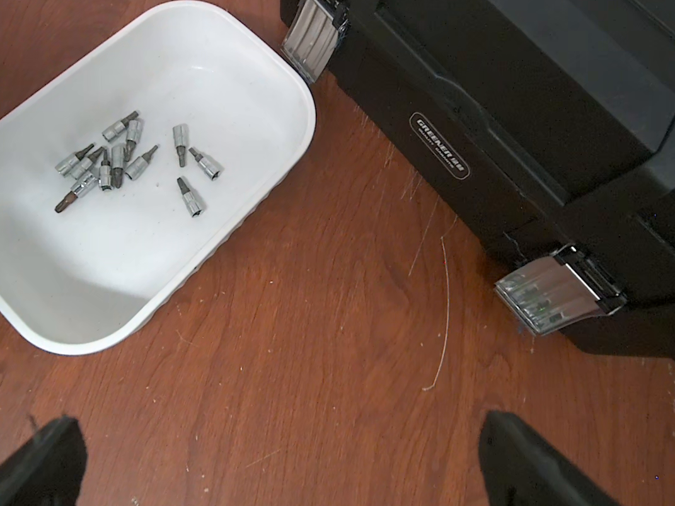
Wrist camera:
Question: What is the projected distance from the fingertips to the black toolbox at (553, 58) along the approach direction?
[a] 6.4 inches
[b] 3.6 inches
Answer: a

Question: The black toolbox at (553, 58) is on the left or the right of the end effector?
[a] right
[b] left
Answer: a

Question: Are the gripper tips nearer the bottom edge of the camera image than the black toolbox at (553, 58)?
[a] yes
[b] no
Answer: a

